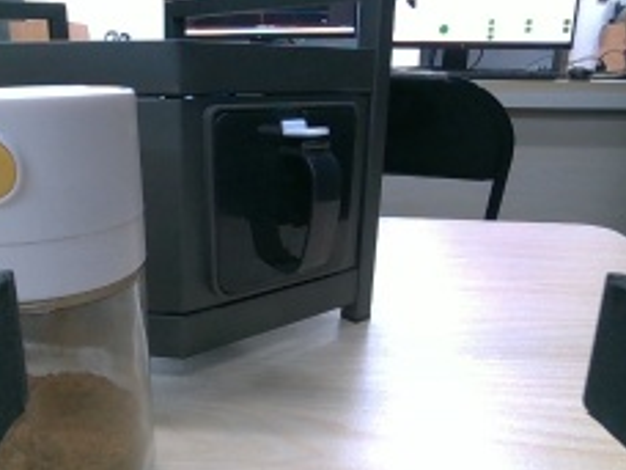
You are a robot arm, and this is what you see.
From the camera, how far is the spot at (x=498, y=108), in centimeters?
100.6 cm
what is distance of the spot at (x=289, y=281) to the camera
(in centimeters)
32.9 cm
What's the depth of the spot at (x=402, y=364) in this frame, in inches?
13.2 in
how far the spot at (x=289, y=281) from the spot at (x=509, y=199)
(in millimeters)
1451 mm
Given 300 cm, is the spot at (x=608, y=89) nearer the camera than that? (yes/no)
yes
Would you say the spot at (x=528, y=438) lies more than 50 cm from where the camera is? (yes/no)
no
